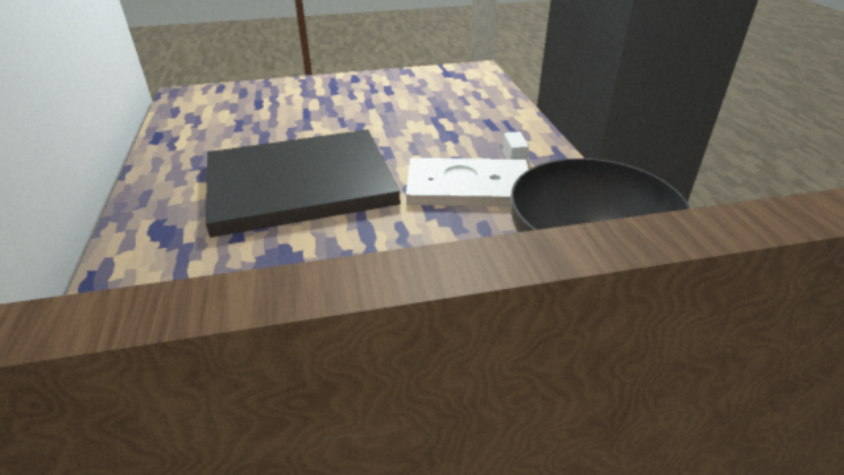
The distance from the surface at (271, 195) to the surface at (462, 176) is 26 centimetres.
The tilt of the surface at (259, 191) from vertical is 90 degrees.
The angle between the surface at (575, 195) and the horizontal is 50 degrees.
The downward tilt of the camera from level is 37 degrees.
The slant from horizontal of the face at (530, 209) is 51 degrees.
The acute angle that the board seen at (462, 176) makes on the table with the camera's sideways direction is 2 degrees.
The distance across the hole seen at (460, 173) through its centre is 5 centimetres.
